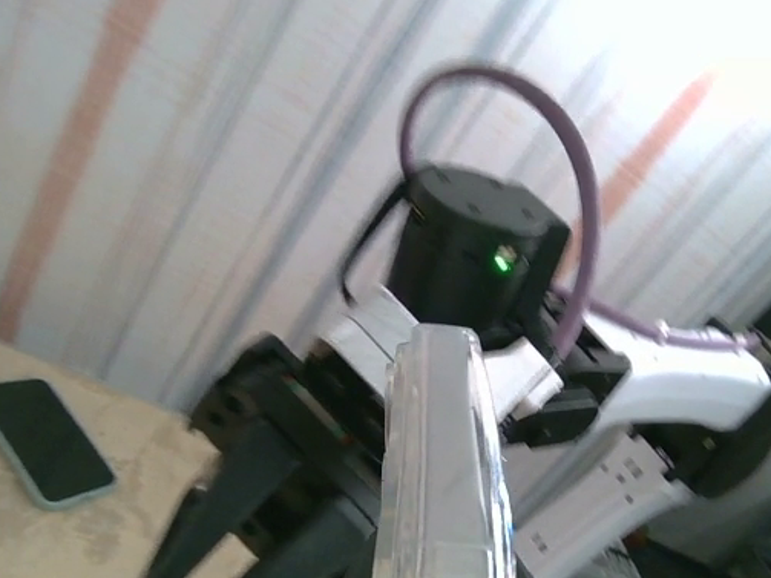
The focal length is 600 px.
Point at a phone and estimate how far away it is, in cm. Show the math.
Location: (60, 469)
Opposite edges: (10, 460), (73, 419)
Apparent size = √((73 − 10)² + (460 − 419)²) = 75 px
Real size ≈ 7.1 cm
Distance from the camera = focal length × real size / apparent size = 600 × 7.1 / 75 = 56.8 cm
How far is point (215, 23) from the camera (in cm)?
56.6
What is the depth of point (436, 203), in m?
0.23
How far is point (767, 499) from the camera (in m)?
3.12
